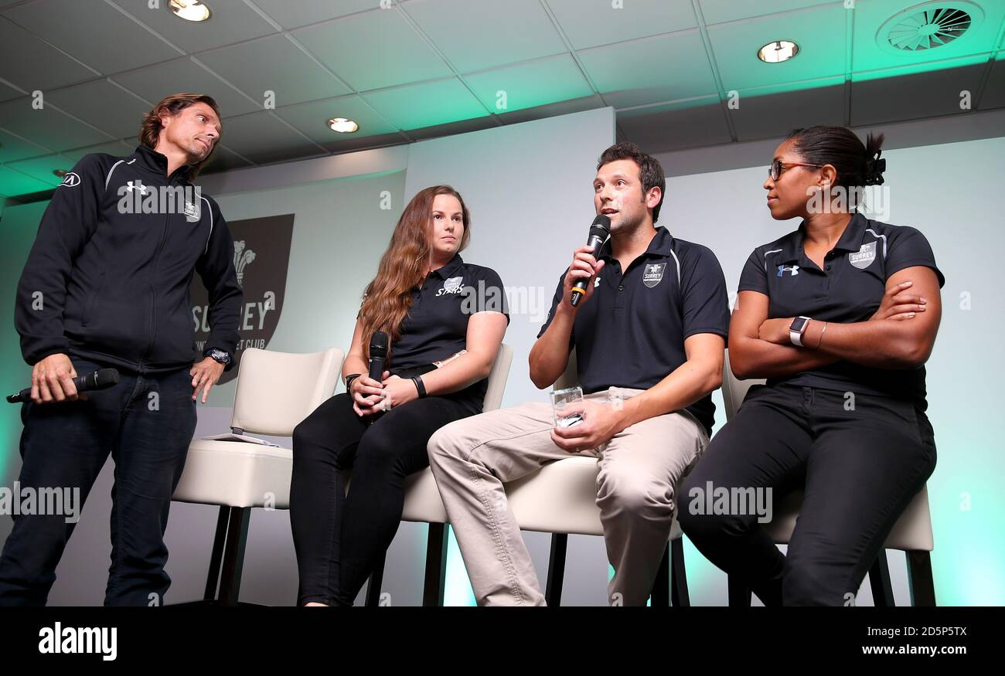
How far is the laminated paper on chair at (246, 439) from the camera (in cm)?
233.8
